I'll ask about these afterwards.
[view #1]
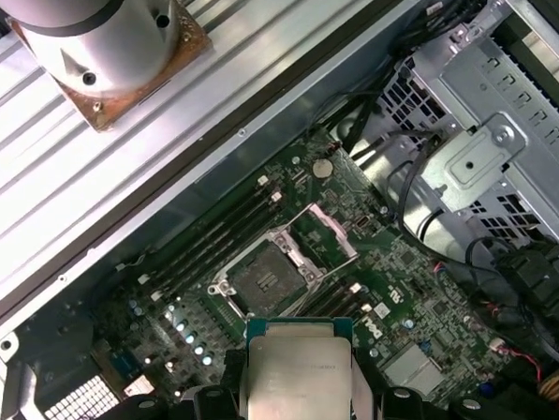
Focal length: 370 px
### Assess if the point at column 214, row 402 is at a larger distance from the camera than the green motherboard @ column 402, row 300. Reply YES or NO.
NO

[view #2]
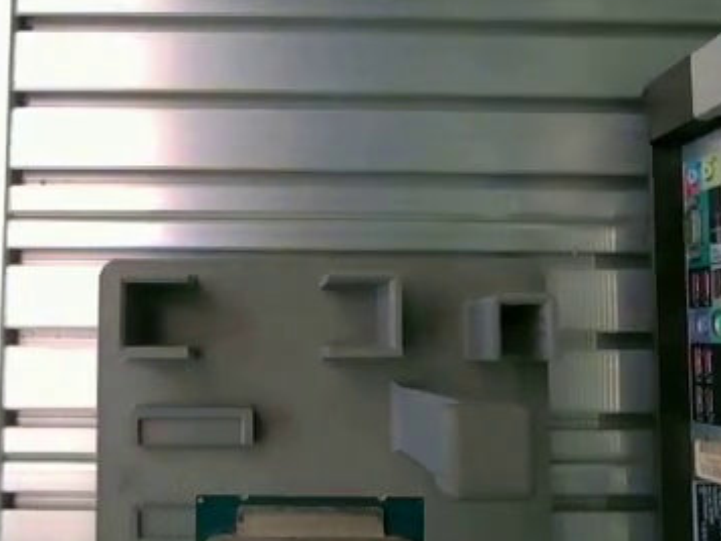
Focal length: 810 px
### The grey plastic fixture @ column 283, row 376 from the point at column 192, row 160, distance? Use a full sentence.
The 3D distance between the grey plastic fixture @ column 283, row 376 and the point at column 192, row 160 comes to 11.6 cm.

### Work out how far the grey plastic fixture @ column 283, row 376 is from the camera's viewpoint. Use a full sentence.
The distance from the camera to the grey plastic fixture @ column 283, row 376 is 38.4 cm.

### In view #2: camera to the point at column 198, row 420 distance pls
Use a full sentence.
In camera coordinates, the point at column 198, row 420 has a depth of 36.9 cm.

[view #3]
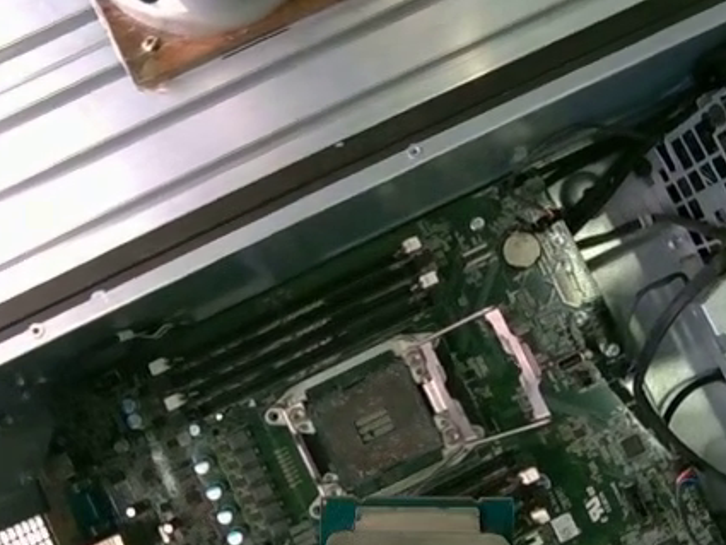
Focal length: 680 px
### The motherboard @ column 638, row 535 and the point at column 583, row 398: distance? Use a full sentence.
The motherboard @ column 638, row 535 and the point at column 583, row 398 are 7.9 cm apart.

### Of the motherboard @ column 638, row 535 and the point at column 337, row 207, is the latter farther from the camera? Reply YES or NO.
NO

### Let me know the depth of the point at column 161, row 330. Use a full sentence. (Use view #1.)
The point at column 161, row 330 sits 35.9 cm from the camera.

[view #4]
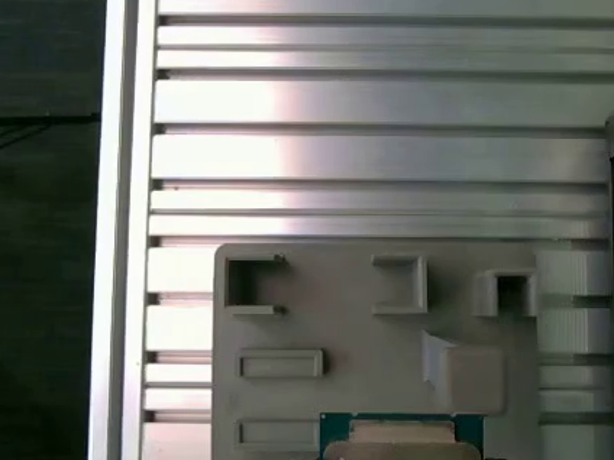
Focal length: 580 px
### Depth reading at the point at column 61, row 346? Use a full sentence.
The distance from the camera to the point at column 61, row 346 is 126.2 cm.

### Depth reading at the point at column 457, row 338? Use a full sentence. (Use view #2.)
The point at column 457, row 338 sits 39.8 cm from the camera.

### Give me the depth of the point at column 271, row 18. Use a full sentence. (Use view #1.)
The distance between the lens and the point at column 271, row 18 is 41.3 cm.

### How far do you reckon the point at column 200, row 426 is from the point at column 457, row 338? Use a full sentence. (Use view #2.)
The distance from the point at column 200, row 426 to the point at column 457, row 338 is 13.1 cm.

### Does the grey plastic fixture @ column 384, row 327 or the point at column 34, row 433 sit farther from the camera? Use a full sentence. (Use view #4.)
In terms of distance to the camera, between the grey plastic fixture @ column 384, row 327 and the point at column 34, row 433 the larger belongs to the point at column 34, row 433.

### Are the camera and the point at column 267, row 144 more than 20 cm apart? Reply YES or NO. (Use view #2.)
YES

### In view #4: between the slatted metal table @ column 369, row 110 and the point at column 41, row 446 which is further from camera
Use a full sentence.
Of the slatted metal table @ column 369, row 110 and the point at column 41, row 446, the more remote from the camera is the point at column 41, row 446.

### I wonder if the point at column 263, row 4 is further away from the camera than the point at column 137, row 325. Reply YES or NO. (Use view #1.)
YES

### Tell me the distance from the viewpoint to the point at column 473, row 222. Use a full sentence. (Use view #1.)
The point at column 473, row 222 has a depth from the camera of 38.8 cm.

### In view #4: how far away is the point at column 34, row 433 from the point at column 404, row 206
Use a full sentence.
The point at column 34, row 433 lies at a distance from the point at column 404, row 206 of about 114.7 cm.

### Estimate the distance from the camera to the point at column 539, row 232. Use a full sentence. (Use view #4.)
The point at column 539, row 232 is at a depth of 38.5 cm.

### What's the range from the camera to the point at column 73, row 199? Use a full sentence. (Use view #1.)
From where the picture was taken, the point at column 73, row 199 is about 39.3 cm away.

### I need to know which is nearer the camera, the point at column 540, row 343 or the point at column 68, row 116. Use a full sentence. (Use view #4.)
Between the point at column 540, row 343 and the point at column 68, row 116, the one more in the foreground is the point at column 540, row 343.

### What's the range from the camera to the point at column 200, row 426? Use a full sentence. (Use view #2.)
The point at column 200, row 426 appears at a camera distance of 36.9 cm.

